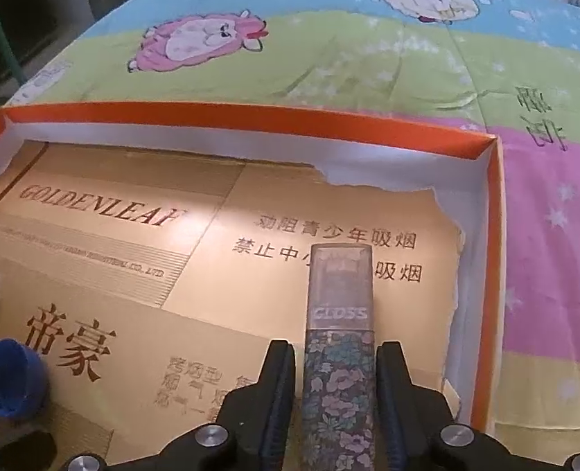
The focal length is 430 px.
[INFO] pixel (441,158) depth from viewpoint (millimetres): 162
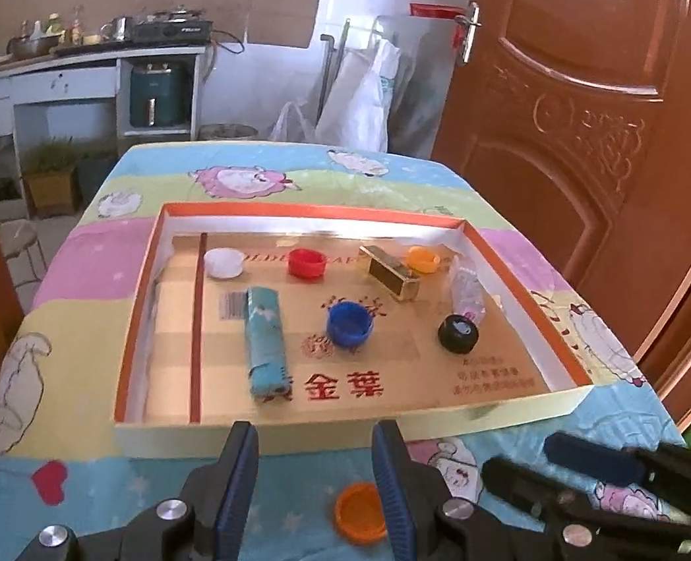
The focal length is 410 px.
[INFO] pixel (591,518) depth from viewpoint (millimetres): 97
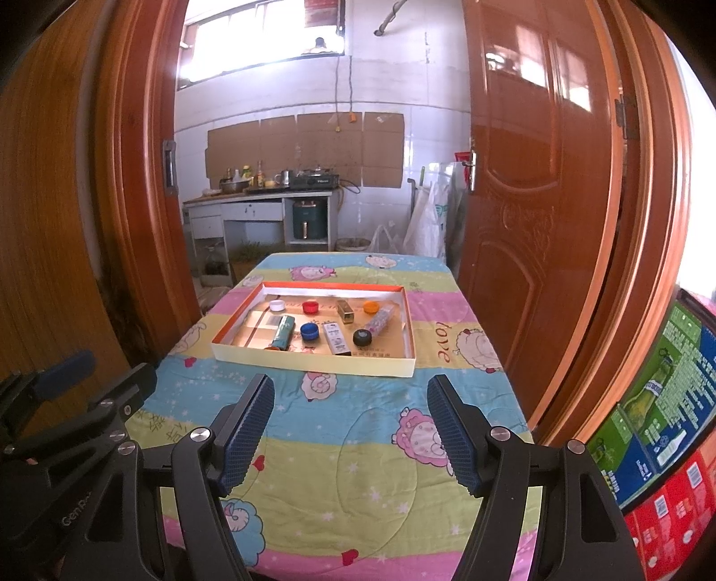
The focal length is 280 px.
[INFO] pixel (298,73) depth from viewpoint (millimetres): 1699
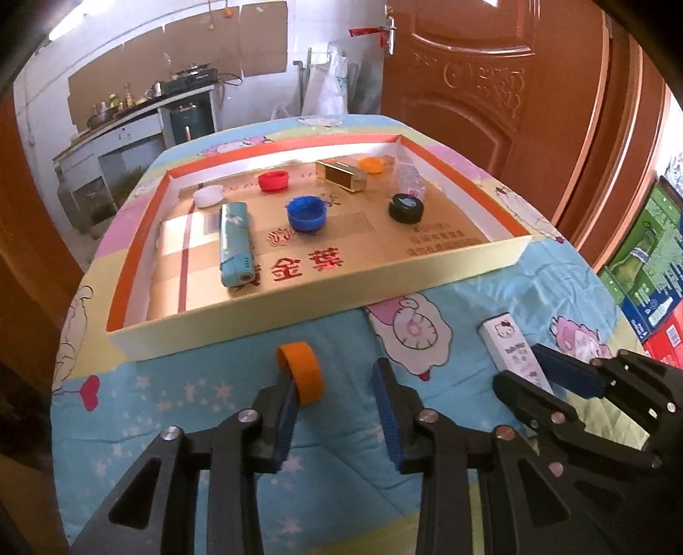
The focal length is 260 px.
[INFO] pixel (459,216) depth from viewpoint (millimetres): 223
